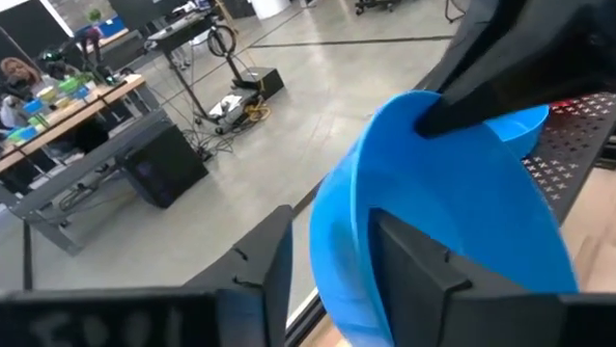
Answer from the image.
Can you confirm the jaws are lined up with the blue bowl at column 467, row 196 to within 50 millimeters? Answer yes or no.
no
How far in the gripper's pointing direction does the blue bowl at column 467, row 196 lie beyond the fingertips? A rough figure will do.
Estimated 58 millimeters.
